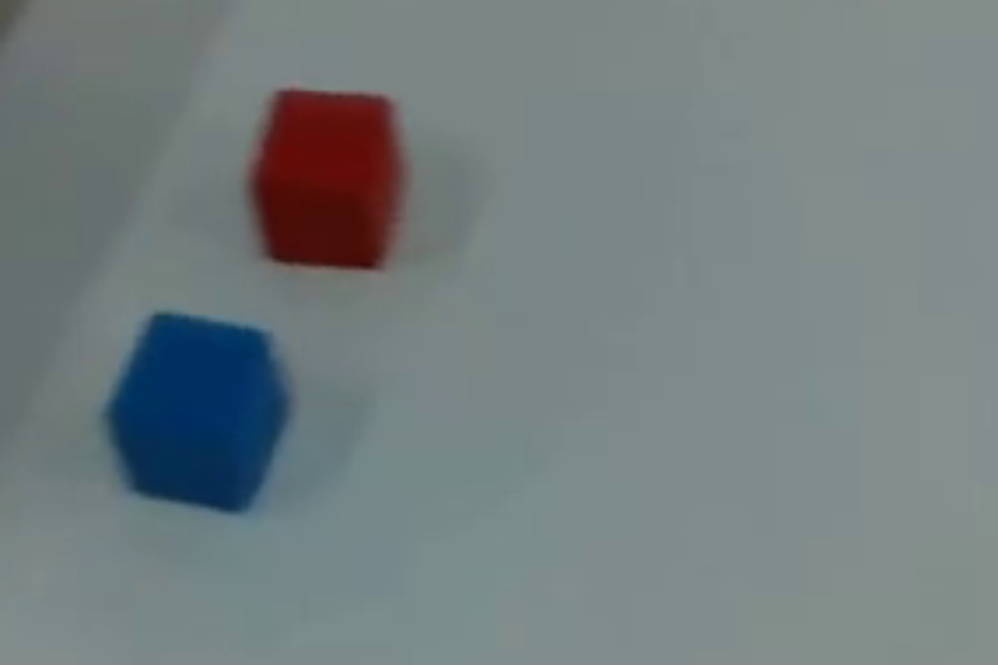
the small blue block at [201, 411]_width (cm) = 3.9
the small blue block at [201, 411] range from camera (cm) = 46.1
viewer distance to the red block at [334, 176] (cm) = 49.5
